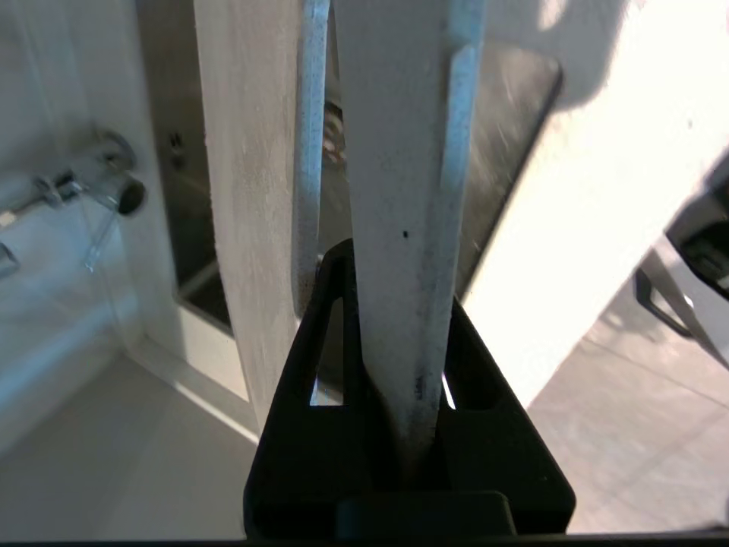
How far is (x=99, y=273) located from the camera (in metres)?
0.802

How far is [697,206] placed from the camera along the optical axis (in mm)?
968

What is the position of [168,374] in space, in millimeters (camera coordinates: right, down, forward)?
(-390, 200, 933)

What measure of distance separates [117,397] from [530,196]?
33.17 inches

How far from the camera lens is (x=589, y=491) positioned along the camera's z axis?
187.5 cm

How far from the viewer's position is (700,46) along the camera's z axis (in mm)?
303

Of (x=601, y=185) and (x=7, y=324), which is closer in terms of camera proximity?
(x=601, y=185)

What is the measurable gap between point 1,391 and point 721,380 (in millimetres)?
1693

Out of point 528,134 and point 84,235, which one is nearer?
point 528,134

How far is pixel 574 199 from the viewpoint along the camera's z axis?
1.294 feet

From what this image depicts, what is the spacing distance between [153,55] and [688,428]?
5.620 ft

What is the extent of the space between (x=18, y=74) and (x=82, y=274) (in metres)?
0.337

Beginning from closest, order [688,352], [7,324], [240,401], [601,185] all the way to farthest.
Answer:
1. [601,185]
2. [7,324]
3. [240,401]
4. [688,352]

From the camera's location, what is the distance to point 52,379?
2.707ft

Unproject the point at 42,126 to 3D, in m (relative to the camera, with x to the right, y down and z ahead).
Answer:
(-0.415, -0.190, 0.593)

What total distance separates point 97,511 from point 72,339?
294mm

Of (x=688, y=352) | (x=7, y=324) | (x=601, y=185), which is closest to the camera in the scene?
(x=601, y=185)

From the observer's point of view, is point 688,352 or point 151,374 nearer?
point 151,374

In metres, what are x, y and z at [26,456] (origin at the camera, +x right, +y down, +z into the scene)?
(-0.598, 0.323, 0.807)

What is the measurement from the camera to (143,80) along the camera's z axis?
1.842 feet

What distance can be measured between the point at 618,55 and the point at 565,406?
5.357 ft

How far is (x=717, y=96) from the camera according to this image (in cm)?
31.5

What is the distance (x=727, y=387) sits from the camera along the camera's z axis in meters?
1.390
